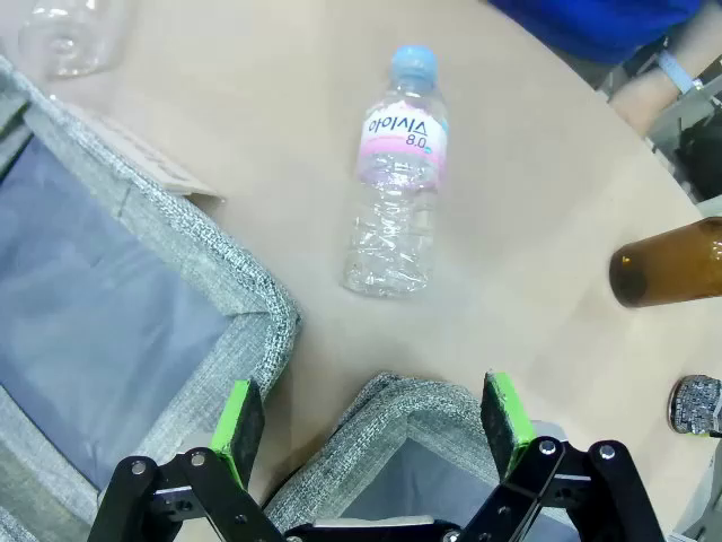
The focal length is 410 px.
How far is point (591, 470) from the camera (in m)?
0.08
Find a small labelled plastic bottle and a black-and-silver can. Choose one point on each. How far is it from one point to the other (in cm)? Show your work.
Small labelled plastic bottle: pixel (398, 171), depth: about 22.8 cm
Black-and-silver can: pixel (697, 404), depth: about 26.5 cm
Gap in the image plane: about 33.3 cm
Depth gap = 26.5 - 22.8 = 3.7 cm
Total distance = sqrt(gap in the image plane^2 + depth gap^2) = sqrt(33.3^2 + 3.7^2) = 33.5 cm
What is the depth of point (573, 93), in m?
0.32
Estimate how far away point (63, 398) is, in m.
0.22
